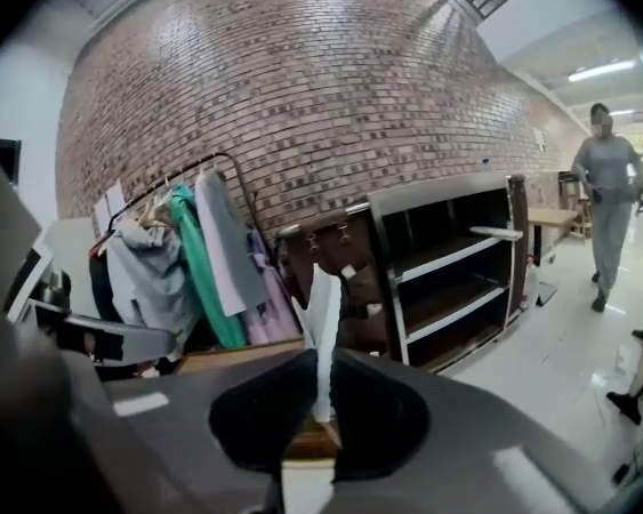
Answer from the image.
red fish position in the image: not in frame
